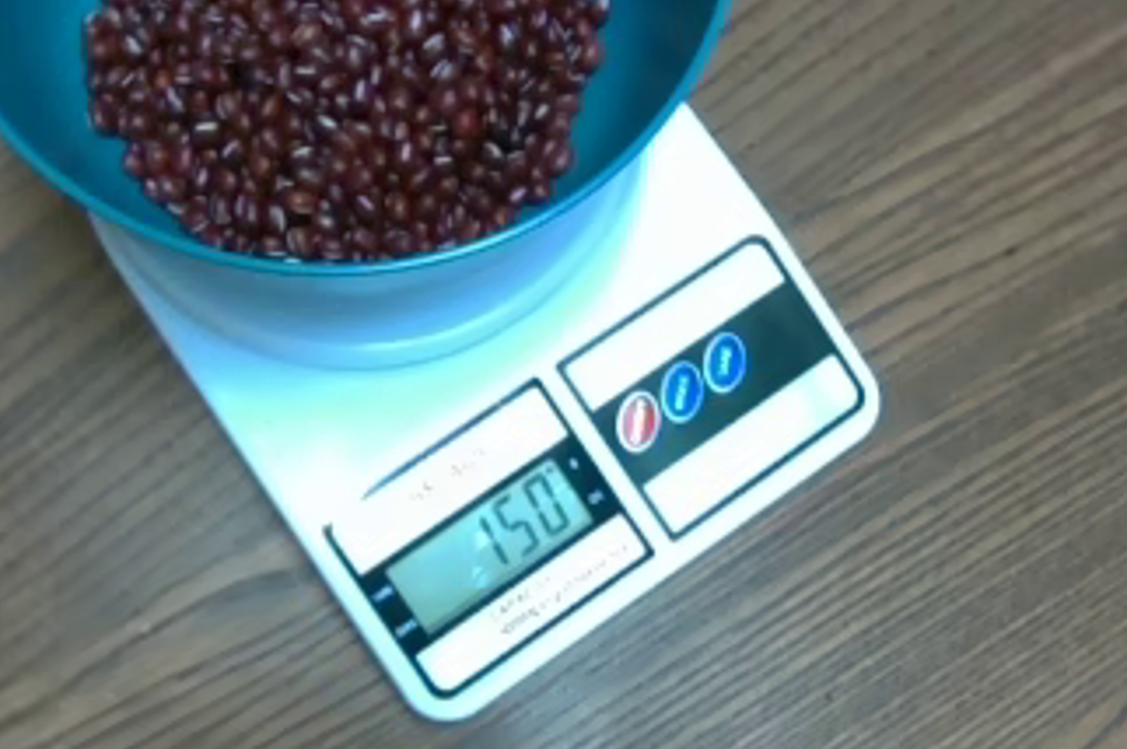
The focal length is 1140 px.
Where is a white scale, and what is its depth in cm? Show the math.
Location: (519, 418)
Edge pixels: (265, 483), (733, 170)
Span in pixels = √((733 − 265)² + (483 − 170)²) = 563 px
Real span ≈ 14.9 cm
Distance from the camera = focal length × real span ÷ span in pixels = 1140 × 14.9 ÷ 563 = 30.2 cm
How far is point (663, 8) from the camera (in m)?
0.257
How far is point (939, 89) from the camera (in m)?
0.340
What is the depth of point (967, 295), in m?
0.330
